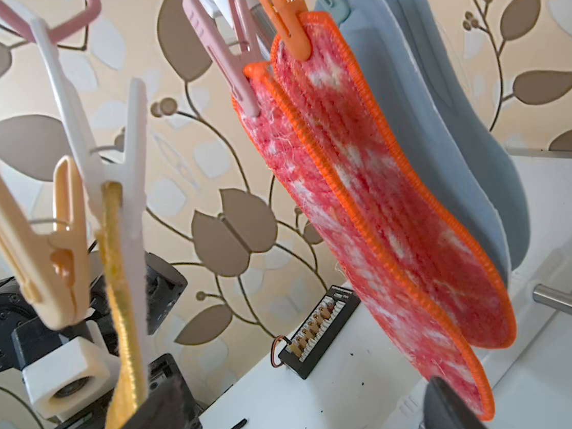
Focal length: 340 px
**Question:** Under 40 inches from the camera, the point at x=107, y=43? Write 1 for yes and 0 for no.
**Answer:** 1

**Question:** Depth to the point at x=569, y=19, please.
**Answer:** 15.4 inches.

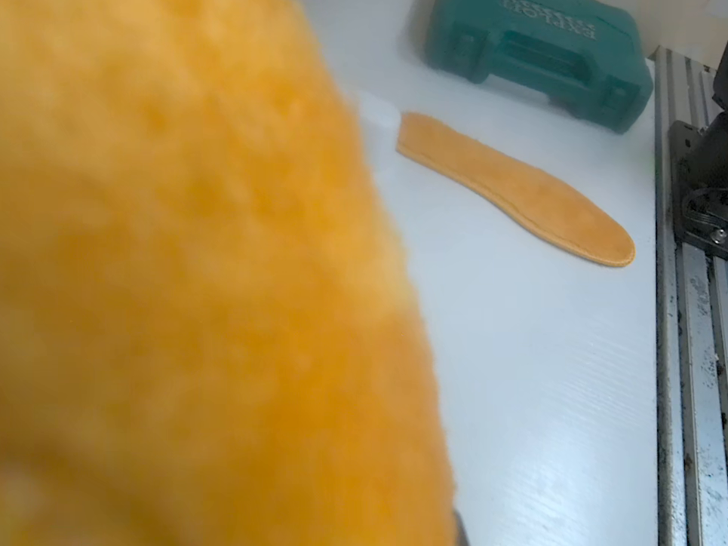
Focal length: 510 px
**Question:** Under 40 inches from the camera, the dark green case located at x=539, y=36? Write 1 for yes and 0 for no.
**Answer:** 1

**Question:** Depth to the point at x=568, y=516, please.
**Answer:** 10.8 inches.

